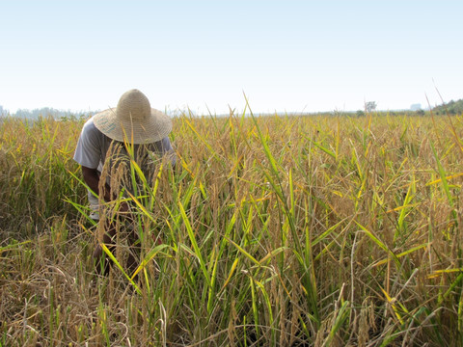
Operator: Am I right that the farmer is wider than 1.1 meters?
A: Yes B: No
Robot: B
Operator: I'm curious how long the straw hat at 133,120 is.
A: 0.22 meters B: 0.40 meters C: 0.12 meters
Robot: B
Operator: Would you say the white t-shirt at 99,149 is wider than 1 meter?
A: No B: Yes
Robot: A
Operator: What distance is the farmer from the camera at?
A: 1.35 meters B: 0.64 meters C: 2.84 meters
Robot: C
